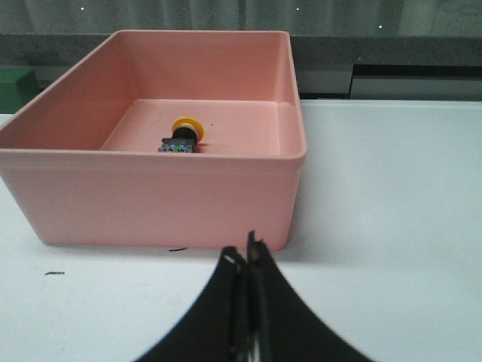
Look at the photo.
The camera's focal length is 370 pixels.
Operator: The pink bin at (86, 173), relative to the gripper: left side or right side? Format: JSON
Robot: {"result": "left"}
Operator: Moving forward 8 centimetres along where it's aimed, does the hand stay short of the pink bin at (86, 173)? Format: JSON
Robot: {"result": true}
